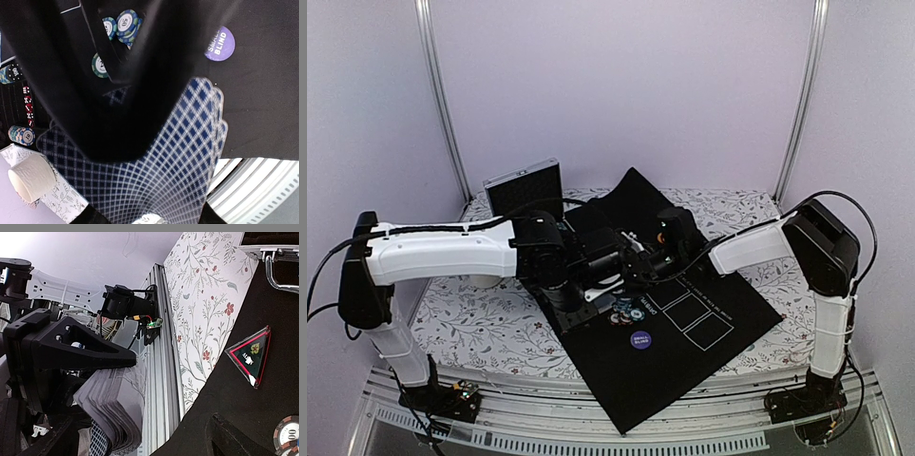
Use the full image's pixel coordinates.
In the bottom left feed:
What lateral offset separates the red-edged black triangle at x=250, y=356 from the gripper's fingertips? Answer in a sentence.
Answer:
Taken left-right from the claw, the red-edged black triangle at x=250, y=356 is located 0.125 m right.
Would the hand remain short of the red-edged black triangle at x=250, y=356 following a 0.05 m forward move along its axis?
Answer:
yes
